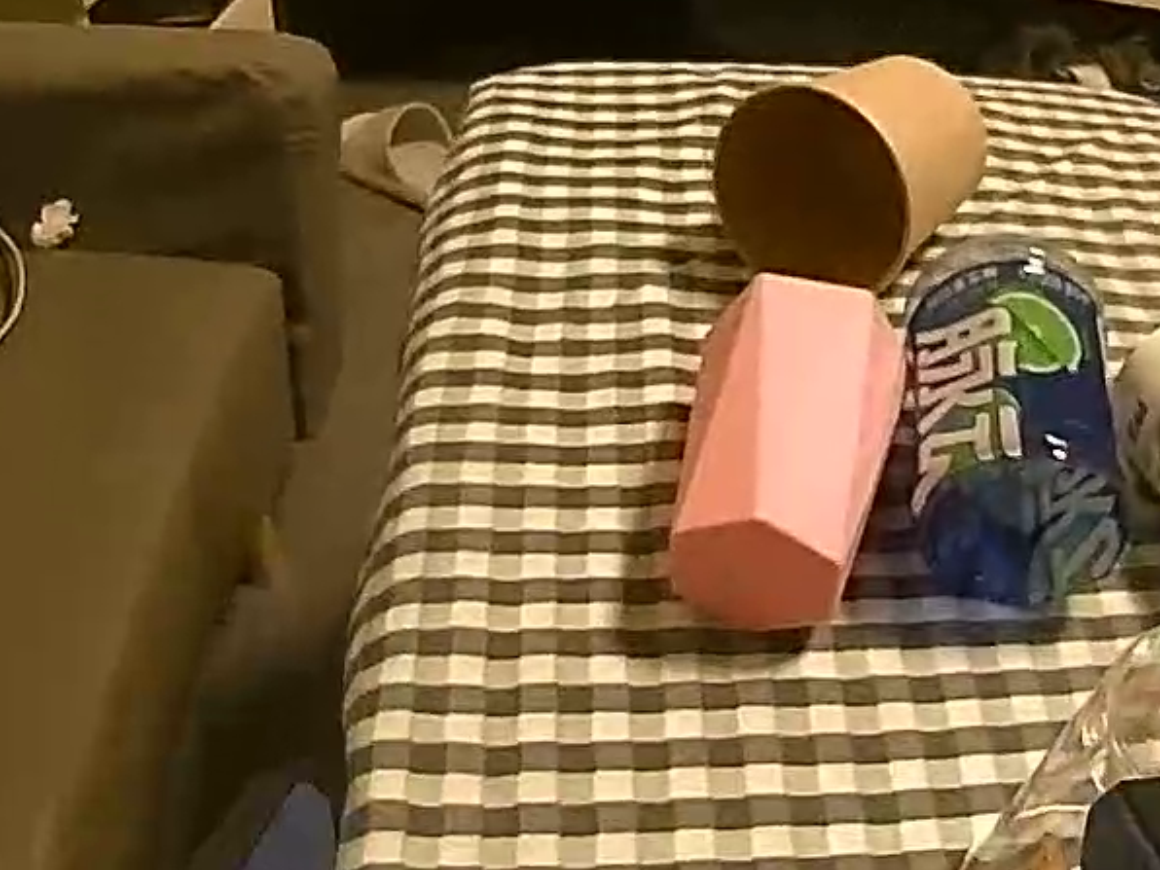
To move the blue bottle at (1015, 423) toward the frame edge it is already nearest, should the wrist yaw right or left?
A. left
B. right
A.
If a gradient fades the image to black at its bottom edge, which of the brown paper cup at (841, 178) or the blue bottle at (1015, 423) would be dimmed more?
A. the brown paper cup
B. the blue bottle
B.
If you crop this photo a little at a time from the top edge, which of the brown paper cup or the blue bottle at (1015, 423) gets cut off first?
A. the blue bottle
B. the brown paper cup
B.
